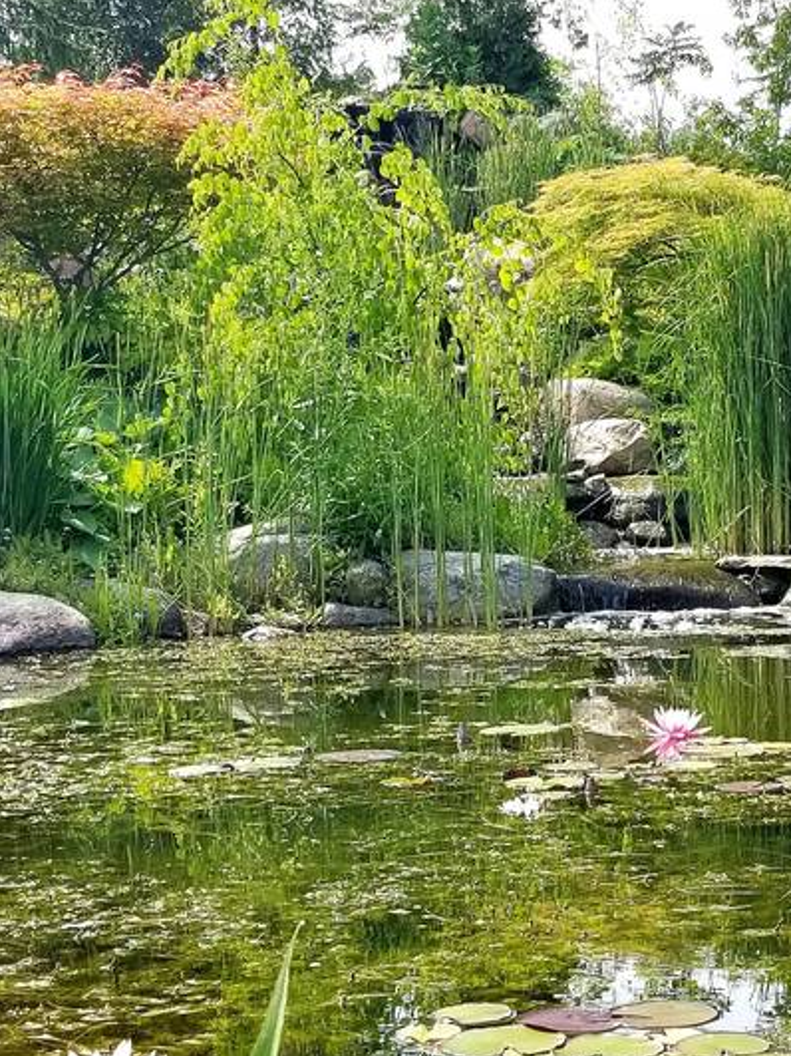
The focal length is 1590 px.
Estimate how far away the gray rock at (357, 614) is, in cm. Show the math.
Endpoints: (319, 614), (396, 619)
True span ~ 30.3 cm
Span in the image = sqrt((396 - 319)**2 + (619 - 614)**2) = 77 px
Depth = focal length * true span / span in the image = 1590 * 30.3 / 77 = 625.7 cm
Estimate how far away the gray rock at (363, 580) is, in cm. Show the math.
Endpoints: (366, 559), (366, 607)
True span ~ 19.5 cm
Span in the image = 607 - 559 = 48 px
Depth = focal length * true span / span in the image = 1590 * 19.5 / 48 = 645.9 cm
